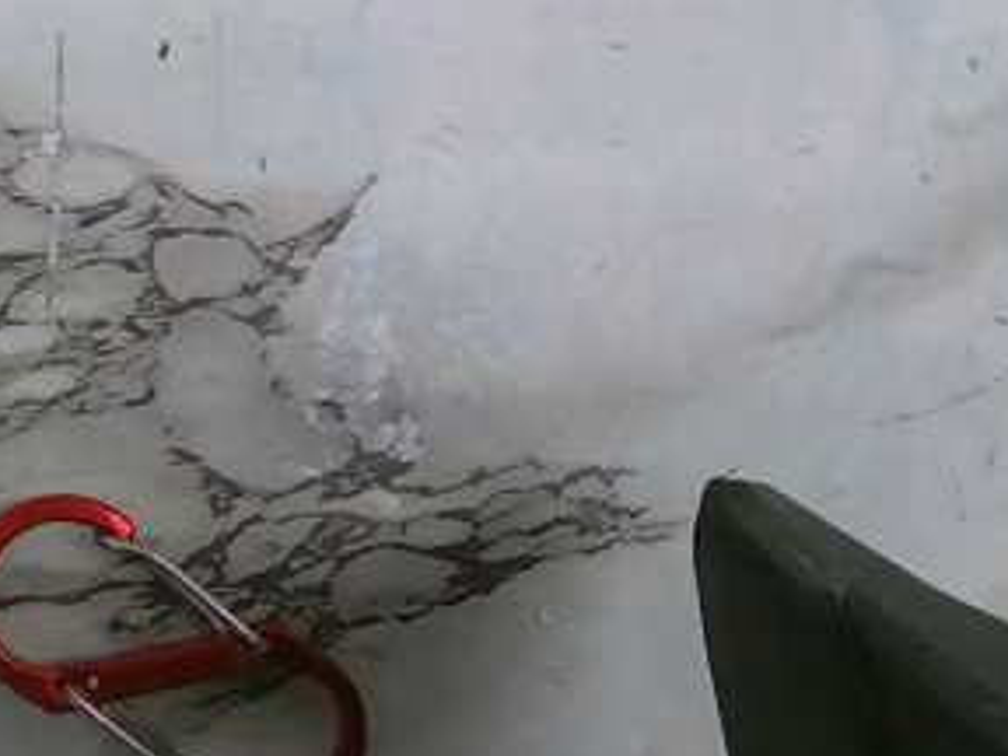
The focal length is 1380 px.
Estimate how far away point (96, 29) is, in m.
0.160
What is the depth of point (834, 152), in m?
0.184
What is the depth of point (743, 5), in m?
0.181
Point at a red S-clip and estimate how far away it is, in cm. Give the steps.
Position in the image: (85, 684)
Endpoints: (115, 736), (208, 596)
Span in pixels = √((208 - 115)² + (736 - 596)²) = 168 px
Real span ≈ 1.9 cm
Distance from the camera = focal length · real span / span in pixels = 1380 · 1.9 / 168 = 15.6 cm
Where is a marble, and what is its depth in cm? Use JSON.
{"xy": [383, 36], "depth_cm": 16.8}
